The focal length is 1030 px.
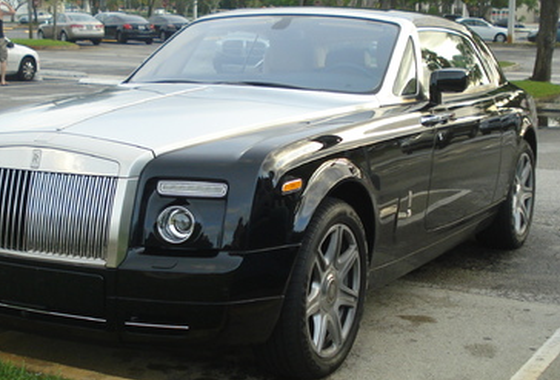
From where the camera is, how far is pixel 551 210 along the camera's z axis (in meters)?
9.16

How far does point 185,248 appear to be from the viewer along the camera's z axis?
413 cm

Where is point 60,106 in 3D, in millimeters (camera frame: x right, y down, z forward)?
(-1084, -411, 5063)

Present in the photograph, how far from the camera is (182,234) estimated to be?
13.6 feet

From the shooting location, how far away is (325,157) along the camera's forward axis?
4.59 meters

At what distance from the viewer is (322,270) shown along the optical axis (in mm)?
4580

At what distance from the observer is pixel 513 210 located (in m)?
7.32

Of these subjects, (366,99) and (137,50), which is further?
(137,50)

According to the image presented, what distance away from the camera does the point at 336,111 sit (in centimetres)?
520

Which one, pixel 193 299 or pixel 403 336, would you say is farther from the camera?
pixel 403 336

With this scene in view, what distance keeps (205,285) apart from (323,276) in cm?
71

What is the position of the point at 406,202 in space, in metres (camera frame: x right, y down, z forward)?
(0.66, 0.06, 5.40)

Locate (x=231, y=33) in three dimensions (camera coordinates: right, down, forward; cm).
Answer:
(-29, -94, 616)

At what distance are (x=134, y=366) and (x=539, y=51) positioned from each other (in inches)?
908

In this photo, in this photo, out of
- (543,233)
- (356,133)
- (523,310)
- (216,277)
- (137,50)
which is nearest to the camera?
(216,277)

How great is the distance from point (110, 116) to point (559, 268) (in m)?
3.61

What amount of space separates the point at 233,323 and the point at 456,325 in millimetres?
1891

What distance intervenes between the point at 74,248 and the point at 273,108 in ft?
4.53

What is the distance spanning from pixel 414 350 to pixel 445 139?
134 centimetres

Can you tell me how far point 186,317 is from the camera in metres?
4.12

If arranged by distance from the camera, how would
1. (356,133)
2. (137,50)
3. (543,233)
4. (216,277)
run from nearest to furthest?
(216,277) < (356,133) < (543,233) < (137,50)

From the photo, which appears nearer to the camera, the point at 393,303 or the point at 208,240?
the point at 208,240

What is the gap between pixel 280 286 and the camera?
4229 millimetres
